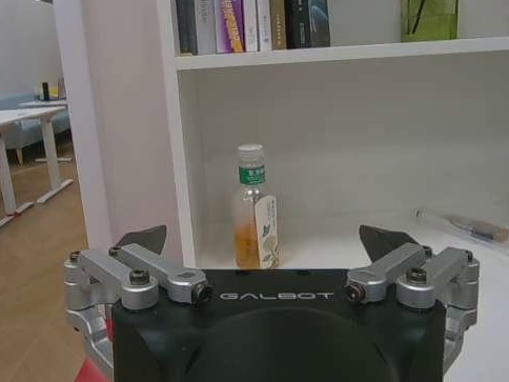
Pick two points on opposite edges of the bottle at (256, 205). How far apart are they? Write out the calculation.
True span ≈ 6.8 cm
Opposite edges: (231, 207), (275, 205)
Span in the image = √((275 - 231)² + (207 - 205)²) = 44 px
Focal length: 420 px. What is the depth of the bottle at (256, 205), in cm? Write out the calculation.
Depth = focal length · true span / span in the image = 420 · 6.8 / 44 = 64.9 cm
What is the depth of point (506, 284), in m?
0.579
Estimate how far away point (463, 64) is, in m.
0.804
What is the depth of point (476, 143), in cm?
83.6
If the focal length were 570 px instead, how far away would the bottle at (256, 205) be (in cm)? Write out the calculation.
Depth = focal length · true span / span in the image = 570 · 6.8 / 44 = 88.1 cm
